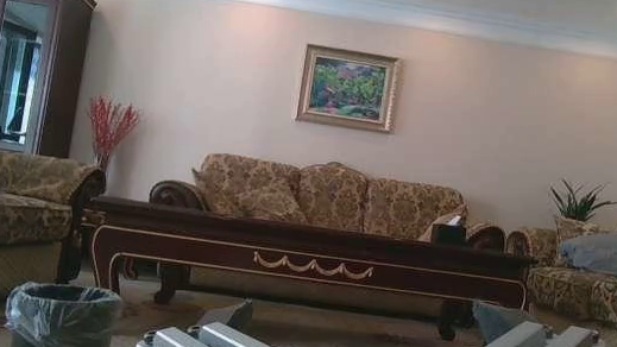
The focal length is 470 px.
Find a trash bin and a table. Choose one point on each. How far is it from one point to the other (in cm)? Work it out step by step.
Trash bin: at (58, 344), depth ≈ 107.8 cm
Table: at (310, 250), depth ≈ 178.1 cm
Offset across the image ≈ 56.5 cm
Depth offset = 178.1 - 107.8 = 70.3 cm
Distance = √(offset across the image² + depth offset²) = √(56.5² + 70.3²) = 90.2 cm
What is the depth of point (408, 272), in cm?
179.6
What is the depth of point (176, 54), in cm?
389.4
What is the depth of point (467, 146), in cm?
396.5
